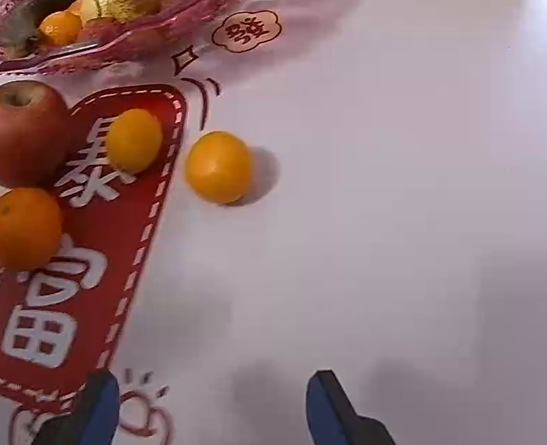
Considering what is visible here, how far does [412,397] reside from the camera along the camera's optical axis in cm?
15.5

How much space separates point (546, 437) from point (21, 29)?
0.378 metres

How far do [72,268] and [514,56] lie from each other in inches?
12.38

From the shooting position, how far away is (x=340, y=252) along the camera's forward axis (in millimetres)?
192

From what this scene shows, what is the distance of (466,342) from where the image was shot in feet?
0.538

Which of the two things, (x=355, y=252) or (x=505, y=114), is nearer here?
(x=355, y=252)

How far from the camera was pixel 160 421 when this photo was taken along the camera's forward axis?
15.9 centimetres

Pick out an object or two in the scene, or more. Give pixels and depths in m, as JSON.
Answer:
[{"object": "red apple", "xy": [20, 138], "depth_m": 0.203}]

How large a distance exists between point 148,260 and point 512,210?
0.601ft

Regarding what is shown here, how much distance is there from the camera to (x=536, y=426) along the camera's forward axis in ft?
0.462

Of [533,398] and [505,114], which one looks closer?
[533,398]

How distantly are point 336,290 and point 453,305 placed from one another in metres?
0.053

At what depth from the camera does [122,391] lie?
16.7 cm

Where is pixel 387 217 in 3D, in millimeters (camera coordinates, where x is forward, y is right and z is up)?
(199, 54, 3)

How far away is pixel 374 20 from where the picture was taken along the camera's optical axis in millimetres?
285

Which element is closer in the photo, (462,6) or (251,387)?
(251,387)

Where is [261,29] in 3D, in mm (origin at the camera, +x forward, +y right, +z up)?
(291, -5, 140)

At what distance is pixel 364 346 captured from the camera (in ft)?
0.554
